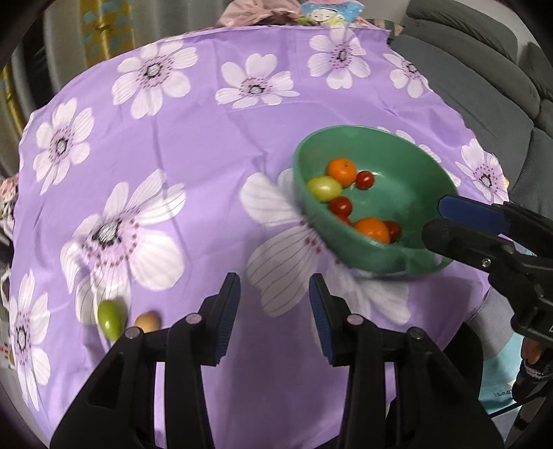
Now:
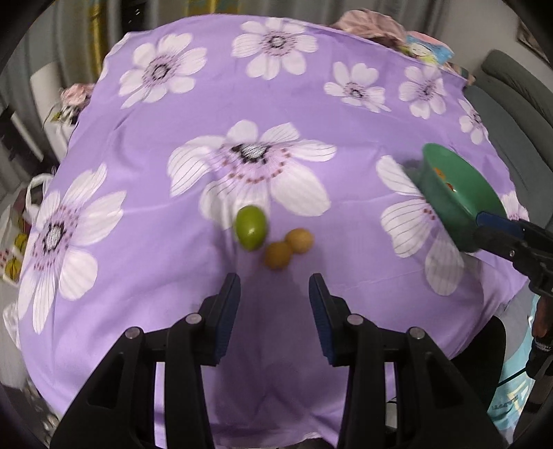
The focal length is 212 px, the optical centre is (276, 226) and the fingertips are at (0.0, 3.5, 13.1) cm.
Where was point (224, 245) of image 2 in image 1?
[97, 339]
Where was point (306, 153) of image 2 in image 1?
[153, 214]
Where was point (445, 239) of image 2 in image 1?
[338, 277]
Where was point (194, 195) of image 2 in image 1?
[74, 295]
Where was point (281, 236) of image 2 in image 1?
[134, 321]
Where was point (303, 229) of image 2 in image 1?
[152, 310]
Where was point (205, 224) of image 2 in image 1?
[79, 325]
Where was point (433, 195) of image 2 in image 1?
[315, 216]
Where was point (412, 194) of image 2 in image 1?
[288, 220]
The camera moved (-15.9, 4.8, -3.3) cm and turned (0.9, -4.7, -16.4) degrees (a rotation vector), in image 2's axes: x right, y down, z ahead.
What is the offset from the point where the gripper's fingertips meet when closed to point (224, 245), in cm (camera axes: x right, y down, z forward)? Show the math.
Match in image 1: (97, 339)
Lens distortion: too large to triangulate
Depth ~ 18.7 cm
Right of the camera ~ -4.8 cm
Down from the camera ~ 1.7 cm
From the fingertips = (right, down, depth) - fingertips = (-4.8, 1.7, 18.7) - (0.0, 3.5, 13.1) = (-4.8, -1.8, 5.6) cm
Would closing now pinch that exact spot? no
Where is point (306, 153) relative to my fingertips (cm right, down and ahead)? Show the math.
Match in image 1: (153, 214)
Lens distortion: too large to triangulate
Depth ~ 26.7 cm
Right of the camera ~ 3.9 cm
Down from the camera ~ -9.7 cm
From the fingertips = (right, down, depth) - fingertips = (3.9, -9.7, 26.7) - (0.0, 3.5, 13.1) = (3.9, -13.2, 13.6) cm
Would closing now pinch that exact spot? no
